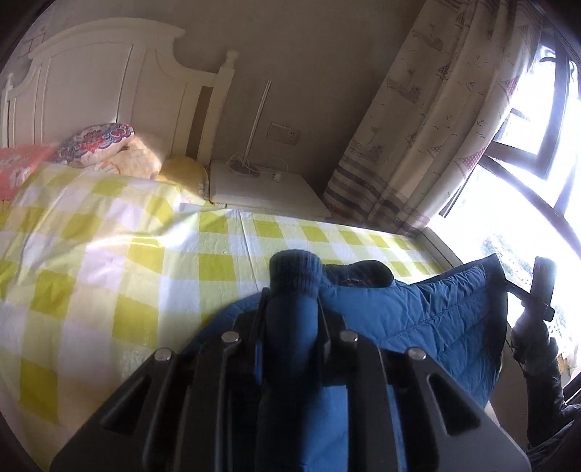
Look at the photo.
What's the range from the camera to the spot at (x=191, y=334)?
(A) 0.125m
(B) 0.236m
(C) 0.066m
(B) 0.236m
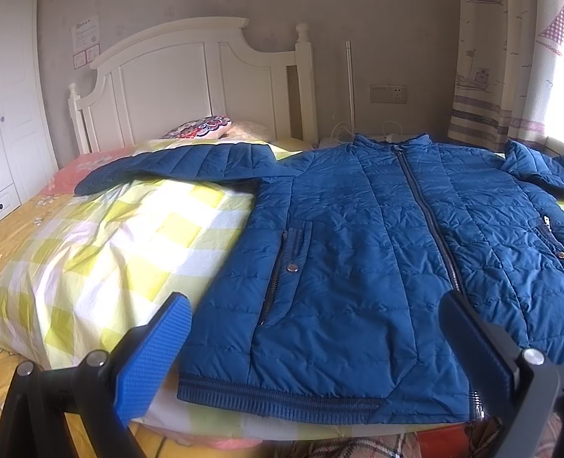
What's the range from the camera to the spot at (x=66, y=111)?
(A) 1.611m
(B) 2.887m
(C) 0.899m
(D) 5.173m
(A) 1.611m
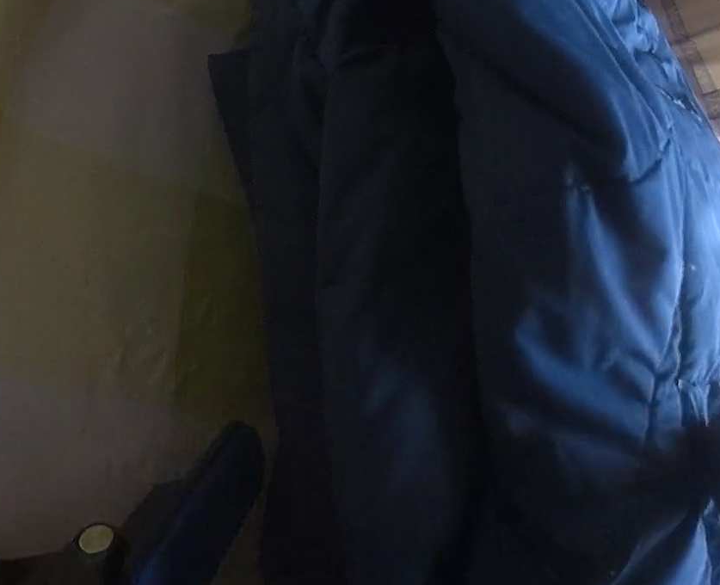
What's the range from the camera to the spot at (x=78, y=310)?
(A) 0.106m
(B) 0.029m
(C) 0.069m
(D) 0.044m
(A) 0.106m
